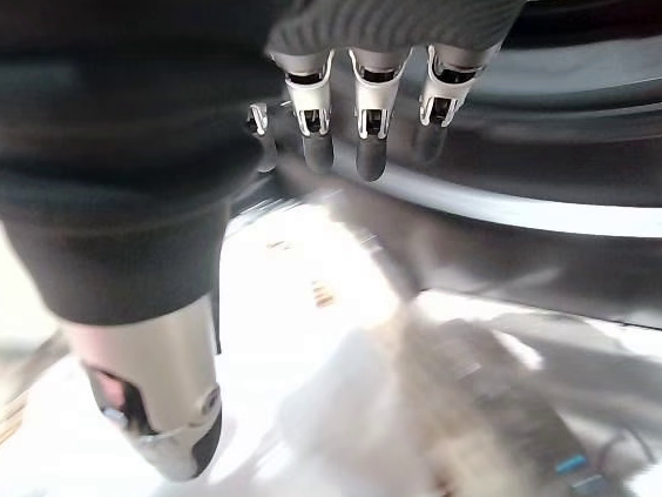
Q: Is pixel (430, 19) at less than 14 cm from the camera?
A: Yes
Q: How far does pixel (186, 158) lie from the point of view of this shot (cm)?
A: Depth: 5.6 cm.
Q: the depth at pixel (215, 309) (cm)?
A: That's 7.7 cm.
